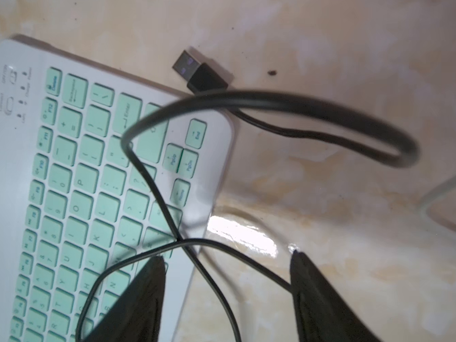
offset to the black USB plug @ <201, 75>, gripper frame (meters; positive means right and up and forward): (-0.014, 0.062, 0.060)
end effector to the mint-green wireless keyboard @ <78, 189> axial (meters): 0.053
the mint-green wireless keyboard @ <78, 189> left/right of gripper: left
